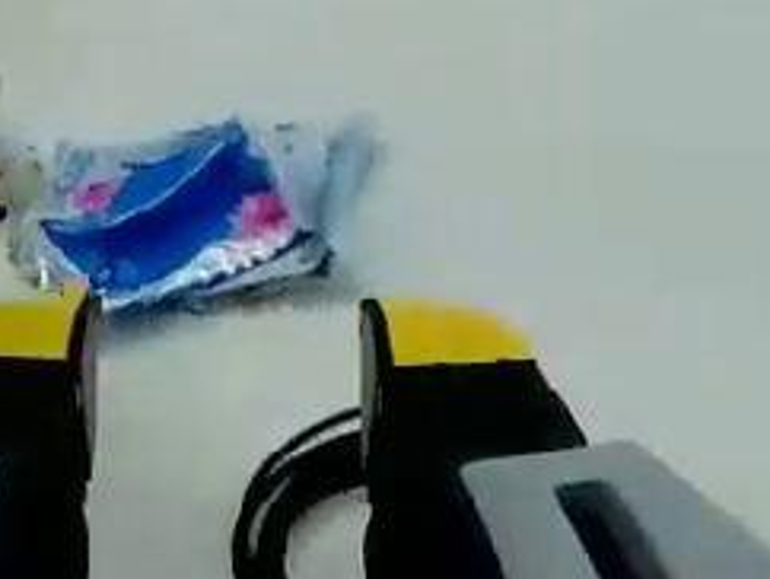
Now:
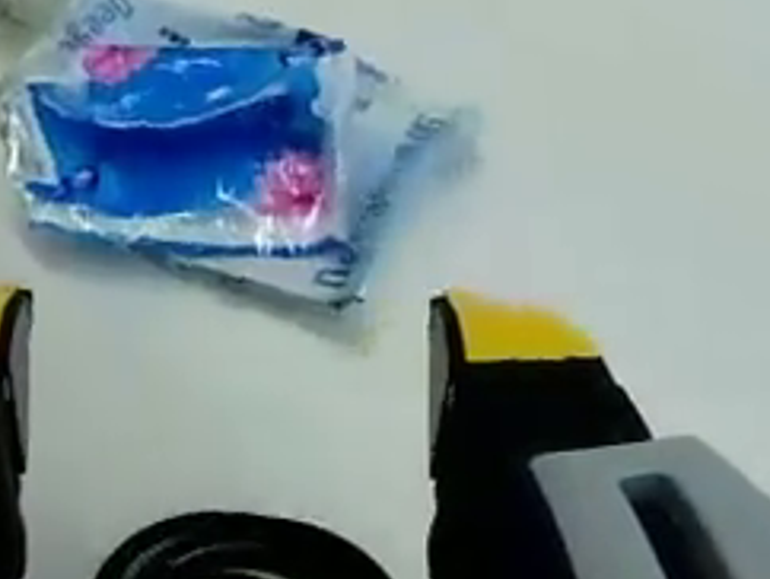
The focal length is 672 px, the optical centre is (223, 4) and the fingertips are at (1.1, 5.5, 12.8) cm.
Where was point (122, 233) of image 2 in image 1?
[147, 296]
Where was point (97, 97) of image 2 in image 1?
[94, 217]
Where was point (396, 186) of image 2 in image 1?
[333, 184]
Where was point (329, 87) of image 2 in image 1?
[259, 141]
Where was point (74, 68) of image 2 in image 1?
[69, 207]
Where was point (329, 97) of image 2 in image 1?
[261, 144]
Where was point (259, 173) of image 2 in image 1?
[231, 215]
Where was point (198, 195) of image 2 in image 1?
[193, 249]
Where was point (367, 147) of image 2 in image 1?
[302, 172]
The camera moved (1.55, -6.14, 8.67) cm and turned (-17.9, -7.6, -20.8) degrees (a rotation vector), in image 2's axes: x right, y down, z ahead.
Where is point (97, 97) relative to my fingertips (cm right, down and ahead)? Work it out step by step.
Match in image 1: (94, 217)
Lens distortion: small
Without the rotation = (94, 217) rotated by (17.9, 7.6, 20.8) degrees = (160, -38)
Parallax in y = -38 − 97 = -135 px
Pixels from centre = -38 − 4 = -42 px
Depth = (focal length × move down − pixels from centre × move ahead) / parallax = (672 × (-6.14) − (-42) × 8.67) / (-135) = (-4126.08 − (-364.14)) / (-135) = -3761.94 / (-135) = 27.9 cm
Right of the camera = (x − centre x) × depth / focal length = (97 − 223) × 27.9 / 672 = -5.2 cm
Down from the camera = (y − centre y) × depth / focal length = (97 − 4) × 27.9 / 672 = 3.9 cm
Offset = (right, down, depth) − fingertips = (-5.2, 3.9, 27.9) − (1.1, 5.5, 12.8) = (-6.3, -1.6, 15.1) cm
Between the fingers? no
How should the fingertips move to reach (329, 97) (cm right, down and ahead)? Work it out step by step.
Match in image 1: (261, 144)
Lens distortion: small
Without the rotation = (261, 144) rotated by (17.9, 7.6, 20.8) degrees = (334, -43)
Parallax in y = -43 − 97 = -140 px
Pixels from centre = -43 − 4 = -47 px
Depth = (focal length × move down − pixels from centre × move ahead) / parallax = (672 × (-6.14) − (-47) × 8.67) / (-140) = (-4126.08 − (-407.49)) / (-140) = -3718.59 / (-140) = 26.6 cm
Right of the camera = (x − centre x) × depth / focal length = (329 − 223) × 26.6 / 672 = 4.2 cm
Down from the camera = (y − centre y) × depth / focal length = (97 − 4) × 26.6 / 672 = 3.7 cm
Offset = (right, down, depth) − fingertips = (4.2, 3.7, 26.6) − (1.1, 5.5, 12.8) = (3.1, -1.8, 13.8) cm
Between the fingers? no
